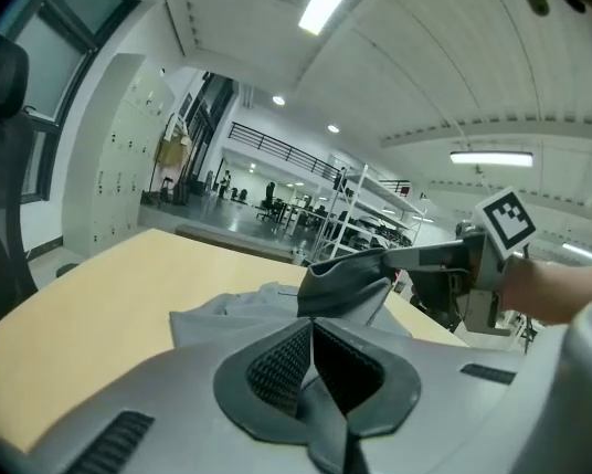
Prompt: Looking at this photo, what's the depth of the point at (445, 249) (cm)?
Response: roughly 14.4 centimeters

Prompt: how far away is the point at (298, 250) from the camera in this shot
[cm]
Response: roughly 289.4 centimeters

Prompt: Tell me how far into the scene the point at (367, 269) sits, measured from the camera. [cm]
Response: roughly 19.2 centimeters

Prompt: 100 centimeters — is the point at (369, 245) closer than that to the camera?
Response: no

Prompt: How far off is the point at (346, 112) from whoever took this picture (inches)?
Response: roughly 95.1 inches

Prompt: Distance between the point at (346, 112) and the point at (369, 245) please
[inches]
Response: roughly 95.5 inches

